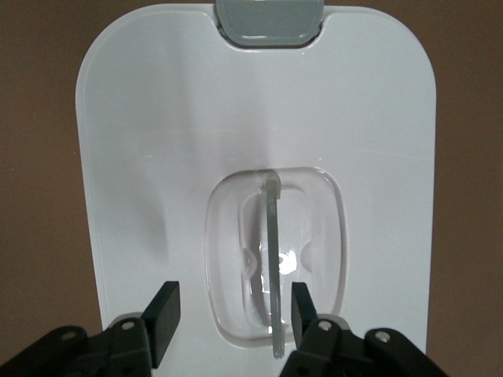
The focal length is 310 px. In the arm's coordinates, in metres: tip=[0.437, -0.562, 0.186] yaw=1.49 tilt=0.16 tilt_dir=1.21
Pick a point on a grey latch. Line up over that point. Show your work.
Grey latch: pixel (252, 23)
Going straight down, the gripper lands at: (229, 276)
Gap right in the image ≈ 0.017 m
Gap up in the image ≈ 0.158 m
Image right, in the arm's axes = (cos(yaw), sin(yaw)) = (cos(1.49), sin(1.49)) = (0.081, 0.997)
Image up, in the arm's axes = (-sin(yaw), cos(yaw)) = (-0.997, 0.081)
Move = gap right · image right + gap up · image up = 0.017 · (0.081, 0.997) + 0.158 · (-0.997, 0.081) = (-0.156, 0.030) m
Goal = tip + move = (0.437, -0.562) + (-0.156, 0.030) = (0.281, -0.532) m
Length of the move = √((-0.156)² + 0.030²) = 0.159 m
Lined up to begin with (within 0.02 m)? 0.159 ≥ 0.02, so no
